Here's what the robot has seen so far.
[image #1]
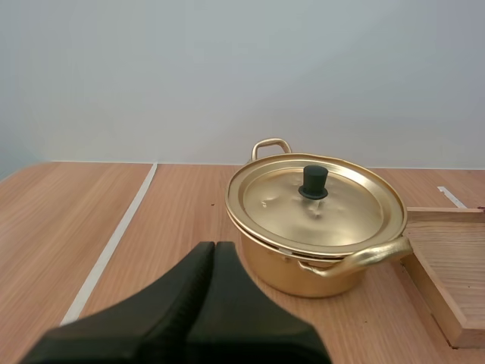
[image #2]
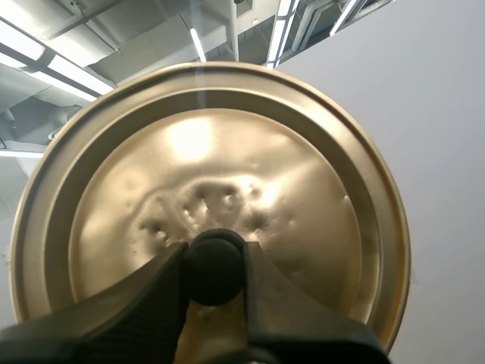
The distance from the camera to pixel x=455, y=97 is 17.5 inches.
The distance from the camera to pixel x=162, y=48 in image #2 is 121.1 inches.
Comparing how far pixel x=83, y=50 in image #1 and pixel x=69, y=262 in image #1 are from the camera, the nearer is pixel x=69, y=262 in image #1.
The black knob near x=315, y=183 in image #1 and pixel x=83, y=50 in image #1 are 14.4 inches apart.
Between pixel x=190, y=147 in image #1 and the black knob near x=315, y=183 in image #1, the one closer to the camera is the black knob near x=315, y=183 in image #1.
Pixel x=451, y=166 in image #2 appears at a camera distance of 17.1 inches.
